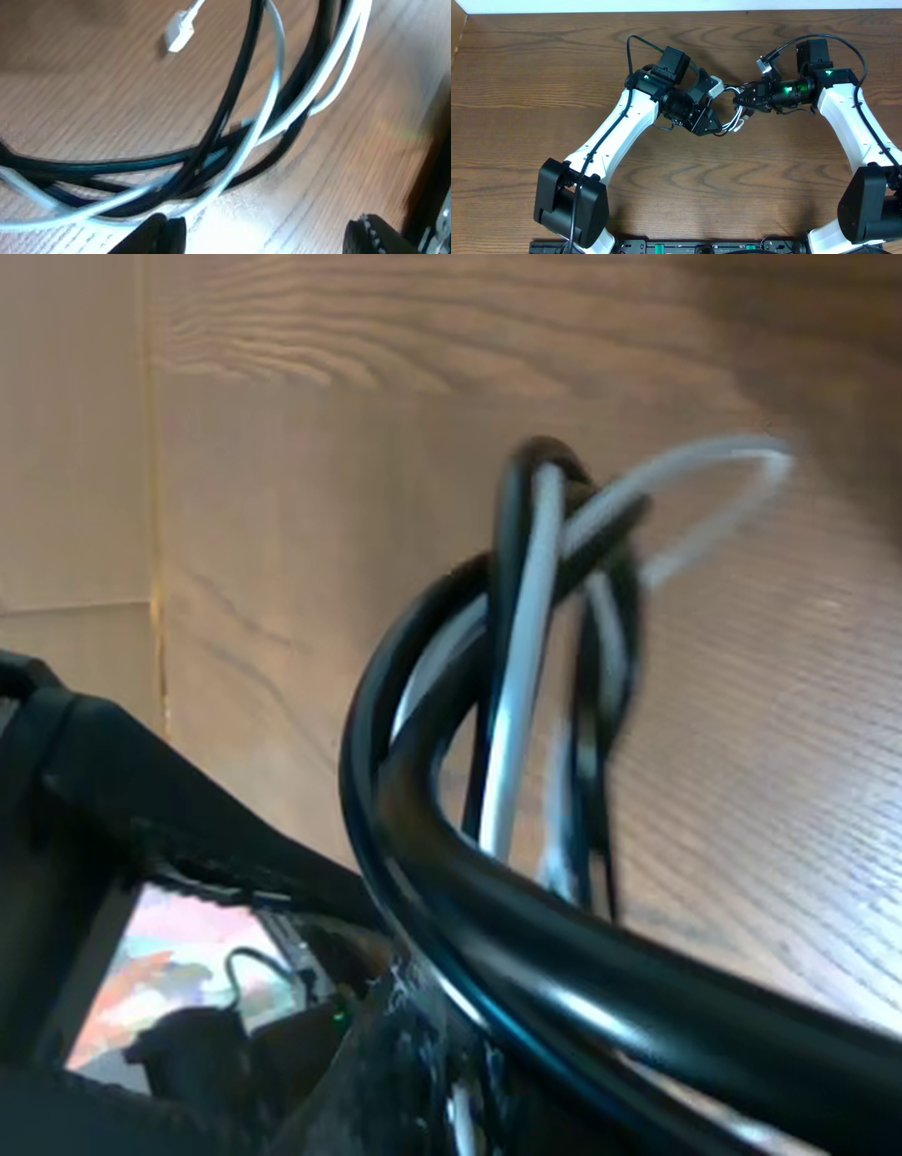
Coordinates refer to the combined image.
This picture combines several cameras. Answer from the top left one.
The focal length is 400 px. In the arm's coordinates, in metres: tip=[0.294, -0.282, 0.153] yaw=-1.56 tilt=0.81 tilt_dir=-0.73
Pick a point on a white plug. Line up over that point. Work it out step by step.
White plug: pixel (179, 31)
Spot straight below the gripper: (99, 178)
Gap right in the picture: about 0.043 m
Gap up in the picture: about 0.091 m
Picture right, in the arm's axes = (cos(yaw), sin(yaw)) = (cos(-1.56), sin(-1.56)) = (0.011, -1.000)
Picture up, in the arm's axes = (-sin(yaw), cos(yaw)) = (1.000, 0.011)
Move = gap right * picture right + gap up * picture up = 0.043 * (0.011, -1.000) + 0.091 * (1.000, 0.011) = (0.091, -0.042) m
Target = tip + move = (0.294, -0.282) + (0.091, -0.042) = (0.385, -0.324) m
Distance to move = sqrt(0.091^2 + (-0.042)^2) = 0.100 m
Lined up already (within 0.02 m)? 0.100 >= 0.02, so no
